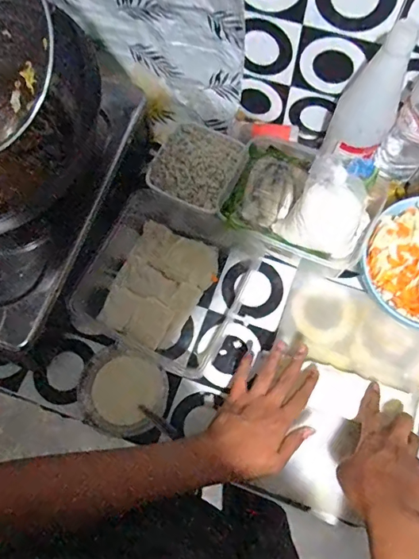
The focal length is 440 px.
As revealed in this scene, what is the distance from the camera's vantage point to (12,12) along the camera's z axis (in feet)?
1.475

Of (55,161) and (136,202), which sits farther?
(136,202)

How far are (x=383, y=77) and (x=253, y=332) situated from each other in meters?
0.345

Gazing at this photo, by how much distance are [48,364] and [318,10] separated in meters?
0.560

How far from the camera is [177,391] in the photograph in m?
0.590

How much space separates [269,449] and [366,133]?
39.9cm

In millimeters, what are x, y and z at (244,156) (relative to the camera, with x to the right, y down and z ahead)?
(48, -167, 606)

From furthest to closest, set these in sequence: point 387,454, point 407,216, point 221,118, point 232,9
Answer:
point 221,118, point 407,216, point 232,9, point 387,454

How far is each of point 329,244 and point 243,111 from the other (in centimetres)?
27.8

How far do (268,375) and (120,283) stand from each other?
9.70 inches

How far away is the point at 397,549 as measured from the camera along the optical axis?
393 mm

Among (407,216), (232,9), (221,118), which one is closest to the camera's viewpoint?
(232,9)

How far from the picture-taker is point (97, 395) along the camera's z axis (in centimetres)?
55.8

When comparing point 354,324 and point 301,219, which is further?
point 354,324

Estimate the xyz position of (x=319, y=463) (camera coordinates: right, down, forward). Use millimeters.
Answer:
(137, 229, 554)

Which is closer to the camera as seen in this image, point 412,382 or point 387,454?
point 387,454

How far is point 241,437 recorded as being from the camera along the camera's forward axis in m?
0.499

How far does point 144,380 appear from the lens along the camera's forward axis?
57.1 centimetres

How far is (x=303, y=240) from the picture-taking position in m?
0.555

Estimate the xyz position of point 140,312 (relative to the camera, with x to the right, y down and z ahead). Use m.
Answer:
(-0.095, 0.045, 0.612)

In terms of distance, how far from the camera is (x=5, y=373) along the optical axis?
2.018 ft

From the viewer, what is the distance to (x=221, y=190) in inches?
24.13

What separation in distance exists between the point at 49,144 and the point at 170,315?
0.265 metres
